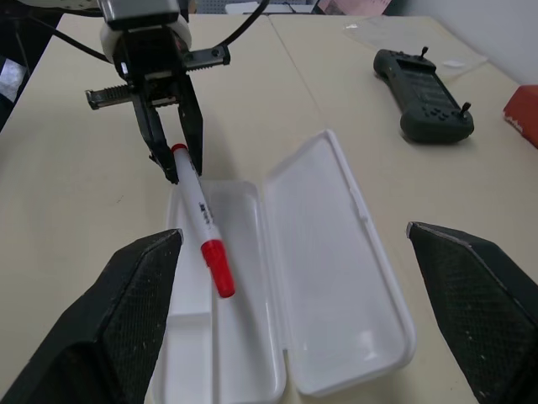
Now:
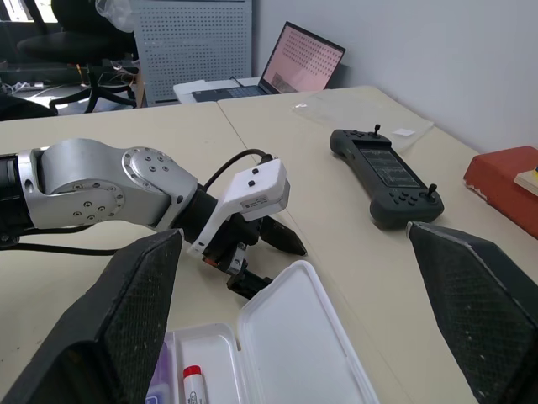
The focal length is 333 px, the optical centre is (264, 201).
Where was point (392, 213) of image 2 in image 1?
[421, 125]
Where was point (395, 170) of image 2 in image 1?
[434, 92]
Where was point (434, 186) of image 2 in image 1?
[467, 105]
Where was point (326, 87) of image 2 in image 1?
[383, 13]
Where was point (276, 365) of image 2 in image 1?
[294, 213]
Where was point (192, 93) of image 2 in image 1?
[244, 14]
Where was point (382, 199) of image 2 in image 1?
[413, 111]
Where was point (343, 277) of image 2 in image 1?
[363, 172]
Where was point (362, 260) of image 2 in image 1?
[384, 162]
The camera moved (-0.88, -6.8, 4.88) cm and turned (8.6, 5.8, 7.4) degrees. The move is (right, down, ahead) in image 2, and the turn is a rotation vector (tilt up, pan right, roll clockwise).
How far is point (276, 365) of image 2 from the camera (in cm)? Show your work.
In image 1: (294, 213)
Lens distortion: small
Corrected for the turn = (294, 213) rotated by (-8.6, -5.8, -7.4) degrees = (265, 262)
Disparity in y = 262 − 365 = -103 px
Pixels from centre = 262 − 201 = 61 px
Depth = (focal length × move down − pixels from centre × move ahead) ÷ disparity = (333 × (-6.8) − 61 × 4.88) ÷ (-103) = (-2264.4 − 297.68) ÷ (-103) = -2562.08 ÷ (-103) = 24.9 cm
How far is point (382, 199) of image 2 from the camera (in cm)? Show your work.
In image 1: (413, 111)
Lens distortion: small
Corrected for the turn = (413, 111) rotated by (-8.6, -5.8, -7.4) degrees = (362, 150)
Disparity in y = 150 − 199 = -49 px
Pixels from centre = 150 − 201 = -51 px
Depth = (focal length × move down − pixels from centre × move ahead) ÷ disparity = (333 × (-6.8) − (-51) × 4.88) ÷ (-49) = (-2264.4 − (-248.88)) ÷ (-49) = -2015.52 ÷ (-49) = 41.1 cm
